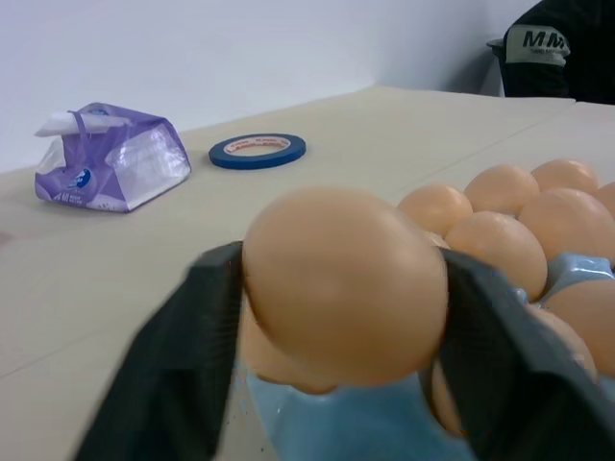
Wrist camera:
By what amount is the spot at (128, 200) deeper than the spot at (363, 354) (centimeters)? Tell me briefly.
Looks like 25.1 cm.
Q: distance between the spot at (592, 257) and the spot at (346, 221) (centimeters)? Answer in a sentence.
I'd say 11.9 cm.
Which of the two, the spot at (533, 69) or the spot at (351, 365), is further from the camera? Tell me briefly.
the spot at (533, 69)
